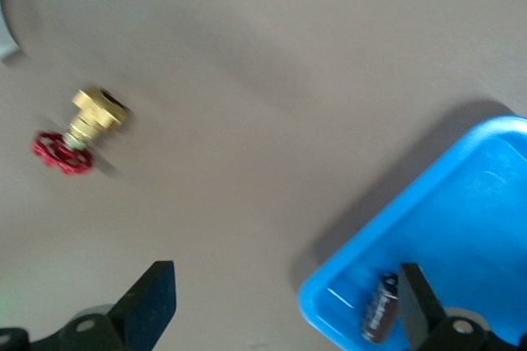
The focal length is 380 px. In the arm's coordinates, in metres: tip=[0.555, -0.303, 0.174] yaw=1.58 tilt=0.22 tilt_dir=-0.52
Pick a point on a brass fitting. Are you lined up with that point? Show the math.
Brass fitting: pixel (102, 113)
Where the gripper would land: (321, 155)
Offset right in the image ≈ -0.186 m
Offset up in the image ≈ 0.041 m
Image right, in the arm's axes = (cos(yaw), sin(yaw)) = (cos(1.58), sin(1.58)) = (-0.009, 1.000)
Image up, in the arm's axes = (-sin(yaw), cos(yaw)) = (-1.000, -0.009)
Move = offset right · image right + offset up · image up = -0.186 · (-0.009, 1.000) + 0.041 · (-1.000, -0.009) = (-0.039, -0.186) m
New position = tip + move = (0.555, -0.303) + (-0.039, -0.186) = (0.516, -0.489) m
Distance to move = √((-0.039)² + (-0.186)²) = 0.190 m
Lined up (within 0.02 m)? 0.190 ≥ 0.02, so no
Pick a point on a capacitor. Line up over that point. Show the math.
Capacitor: pixel (382, 311)
Where the gripper would land: (321, 155)
Offset right in the image ≈ 0.057 m
Offset up in the image ≈ -0.139 m
Image right, in the arm's axes = (cos(yaw), sin(yaw)) = (cos(1.58), sin(1.58)) = (-0.009, 1.000)
Image up, in the arm's axes = (-sin(yaw), cos(yaw)) = (-1.000, -0.009)
Move = offset right · image right + offset up · image up = 0.057 · (-0.009, 1.000) + (-0.139) · (-1.000, -0.009) = (0.138, 0.058) m
New position = tip + move = (0.555, -0.303) + (0.138, 0.058) = (0.693, -0.245) m
Distance to move = √(0.138² + 0.058²) = 0.150 m
Lined up already (within 0.02 m)? 0.150 ≥ 0.02, so no
